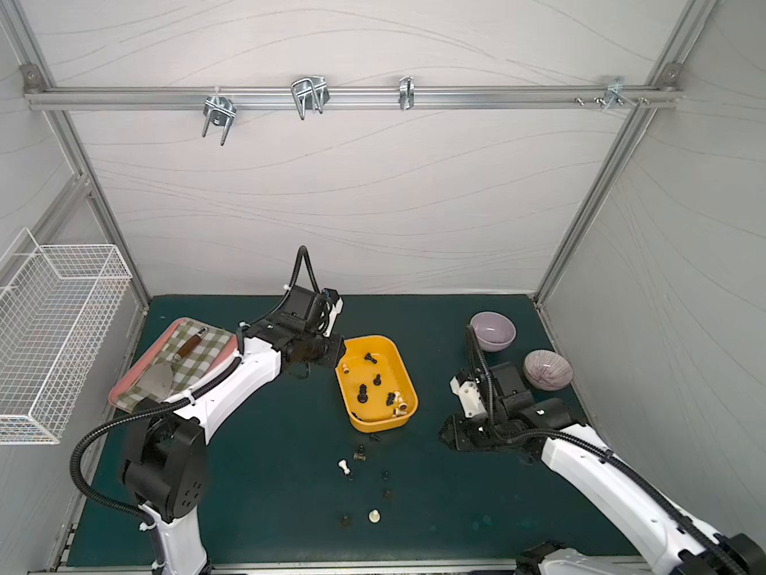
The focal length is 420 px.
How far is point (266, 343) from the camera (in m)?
0.62
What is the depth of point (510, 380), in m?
0.64
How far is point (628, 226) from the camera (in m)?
0.93
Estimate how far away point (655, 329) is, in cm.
84.6
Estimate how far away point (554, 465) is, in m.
0.55
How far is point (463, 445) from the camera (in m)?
0.72
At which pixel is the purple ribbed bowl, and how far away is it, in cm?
(546, 370), 105.5 cm
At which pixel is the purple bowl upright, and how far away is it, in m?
(493, 332), 1.120 m
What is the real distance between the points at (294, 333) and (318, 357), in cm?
14.6
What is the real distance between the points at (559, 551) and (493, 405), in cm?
26.1
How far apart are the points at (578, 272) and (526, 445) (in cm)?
72.3
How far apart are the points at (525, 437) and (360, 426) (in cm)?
41.1
